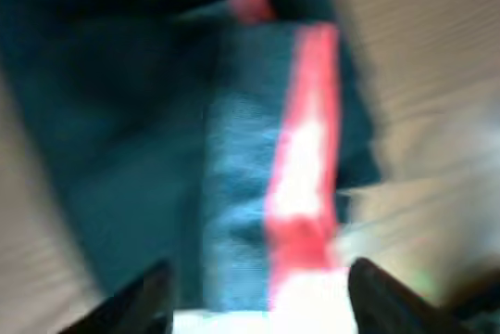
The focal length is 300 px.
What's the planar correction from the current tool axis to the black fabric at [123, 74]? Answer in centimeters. 8.3 to the left; 4.3 up
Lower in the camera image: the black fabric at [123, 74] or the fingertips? the fingertips
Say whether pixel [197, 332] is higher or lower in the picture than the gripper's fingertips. lower
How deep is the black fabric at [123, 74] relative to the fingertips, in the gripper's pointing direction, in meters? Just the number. 0.112
